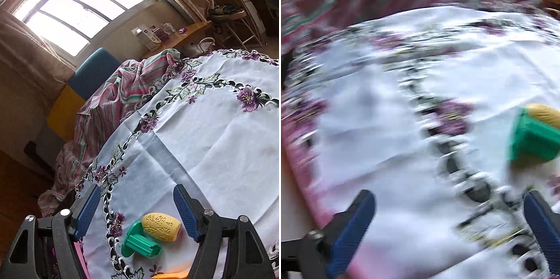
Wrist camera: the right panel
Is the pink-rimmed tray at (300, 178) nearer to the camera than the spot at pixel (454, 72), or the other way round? Looks like the pink-rimmed tray at (300, 178).
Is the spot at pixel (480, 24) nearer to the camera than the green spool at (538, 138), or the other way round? Looks like the green spool at (538, 138).
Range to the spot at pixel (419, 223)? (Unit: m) About 0.172 m from the camera.
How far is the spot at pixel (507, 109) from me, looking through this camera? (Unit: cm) 25.6 cm.
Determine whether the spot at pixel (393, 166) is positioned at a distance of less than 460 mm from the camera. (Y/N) Y
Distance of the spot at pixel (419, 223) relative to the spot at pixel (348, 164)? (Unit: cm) It's about 9.4 cm.
